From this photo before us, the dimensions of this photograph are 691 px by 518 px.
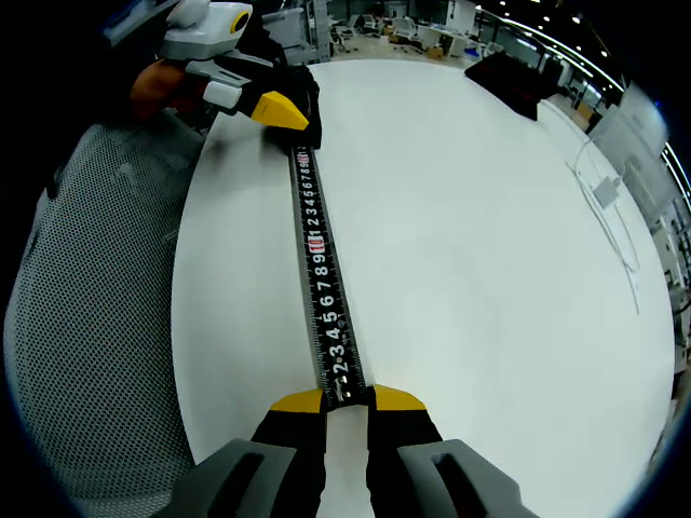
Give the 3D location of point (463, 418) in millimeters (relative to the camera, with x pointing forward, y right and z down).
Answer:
(110, 73, 91)

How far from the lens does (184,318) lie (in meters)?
0.140

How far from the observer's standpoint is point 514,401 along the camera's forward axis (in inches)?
4.29

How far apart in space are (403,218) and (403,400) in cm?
12.3

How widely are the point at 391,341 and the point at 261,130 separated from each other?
10.26 inches

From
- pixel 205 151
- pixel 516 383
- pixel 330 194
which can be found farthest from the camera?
pixel 205 151

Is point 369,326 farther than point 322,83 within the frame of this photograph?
No

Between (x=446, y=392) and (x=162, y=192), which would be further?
(x=162, y=192)

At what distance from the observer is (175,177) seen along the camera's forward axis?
0.681 ft

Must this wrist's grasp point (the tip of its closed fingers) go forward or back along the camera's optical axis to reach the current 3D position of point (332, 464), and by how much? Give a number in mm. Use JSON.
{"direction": "back", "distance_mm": 22}

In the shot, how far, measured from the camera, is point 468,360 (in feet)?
0.406

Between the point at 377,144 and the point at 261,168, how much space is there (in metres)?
0.113

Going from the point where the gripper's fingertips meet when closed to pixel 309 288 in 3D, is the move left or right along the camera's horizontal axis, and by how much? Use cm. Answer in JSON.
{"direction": "left", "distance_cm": 2.6}

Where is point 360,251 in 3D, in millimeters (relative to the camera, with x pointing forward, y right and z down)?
(154, 8, -15)

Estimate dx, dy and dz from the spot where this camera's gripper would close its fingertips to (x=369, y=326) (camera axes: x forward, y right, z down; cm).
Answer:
(1.0, 0.9, -3.0)

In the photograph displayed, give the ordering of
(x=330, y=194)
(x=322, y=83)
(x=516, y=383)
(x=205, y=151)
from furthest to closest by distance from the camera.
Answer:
(x=322, y=83) → (x=205, y=151) → (x=330, y=194) → (x=516, y=383)

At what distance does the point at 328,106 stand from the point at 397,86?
12.2 centimetres

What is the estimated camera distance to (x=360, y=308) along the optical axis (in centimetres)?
14.0

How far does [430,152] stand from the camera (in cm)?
18.9

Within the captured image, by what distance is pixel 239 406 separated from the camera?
11.8cm

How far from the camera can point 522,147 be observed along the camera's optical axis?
0.201 metres

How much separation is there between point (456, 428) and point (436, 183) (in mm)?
187

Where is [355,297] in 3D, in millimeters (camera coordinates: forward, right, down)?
(143, 5, 14)

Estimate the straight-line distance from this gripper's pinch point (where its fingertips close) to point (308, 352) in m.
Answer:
0.032

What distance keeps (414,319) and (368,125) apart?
20.2cm

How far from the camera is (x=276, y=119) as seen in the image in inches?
6.16

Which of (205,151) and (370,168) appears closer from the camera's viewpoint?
(370,168)
